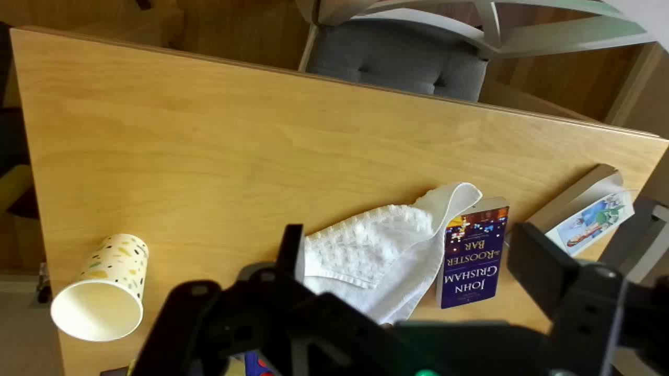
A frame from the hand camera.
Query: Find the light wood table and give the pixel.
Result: (183, 172)
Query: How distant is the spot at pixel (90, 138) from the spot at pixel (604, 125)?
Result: approx. 72.4 cm
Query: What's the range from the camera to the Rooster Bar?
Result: approx. 64.6 cm
